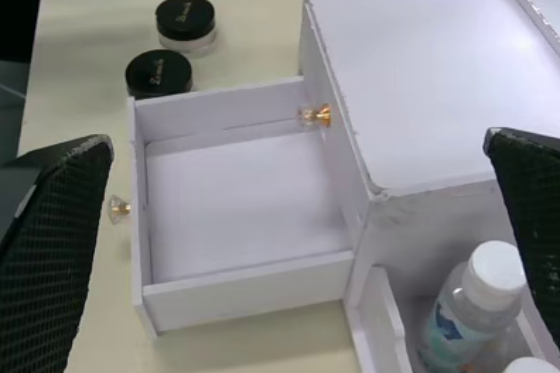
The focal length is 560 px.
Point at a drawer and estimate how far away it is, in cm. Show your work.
Pixel: (239, 228)
Edges: (207, 93), (251, 314)
Size in the image = √((251 - 207)² + (314 - 93)²) = 225 px
True size ≈ 14.6 cm
Depth = focal length × true size / size in the image = 560 × 14.6 / 225 = 36.3 cm
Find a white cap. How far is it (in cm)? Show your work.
Pixel: (494, 280)
Edges: (468, 260), (520, 291)
Size in the image = √((520 - 468)² + (291 - 260)²) = 61 px
True size ≈ 2.3 cm
Depth = focal length × true size / size in the image = 560 × 2.3 / 61 = 21.1 cm
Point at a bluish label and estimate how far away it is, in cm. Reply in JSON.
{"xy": [450, 346], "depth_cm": 25.4}
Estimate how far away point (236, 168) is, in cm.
39.1
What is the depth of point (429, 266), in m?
0.289
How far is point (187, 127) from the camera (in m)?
0.393
